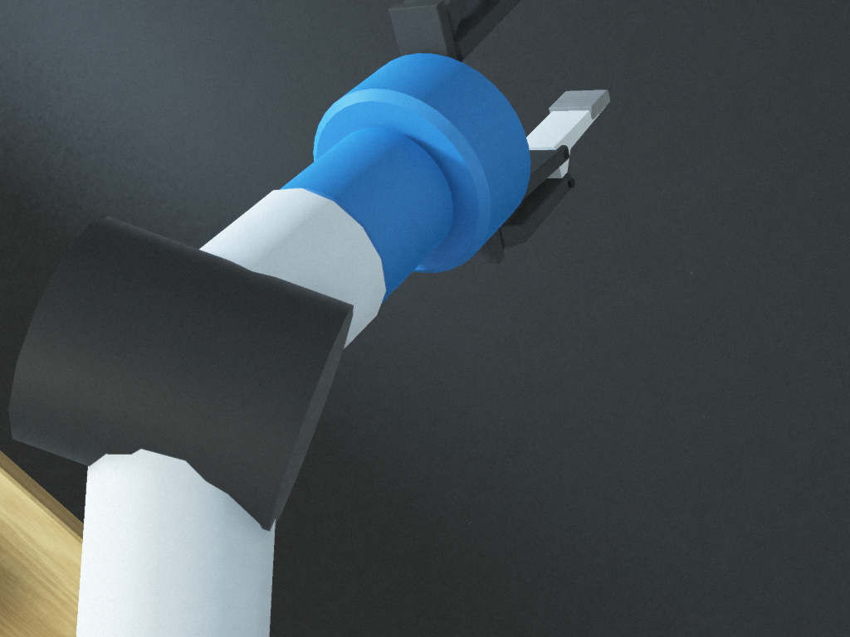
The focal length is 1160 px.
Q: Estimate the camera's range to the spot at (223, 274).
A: 342 mm
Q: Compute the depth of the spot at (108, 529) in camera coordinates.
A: 331 mm
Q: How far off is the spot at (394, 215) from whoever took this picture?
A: 401 mm
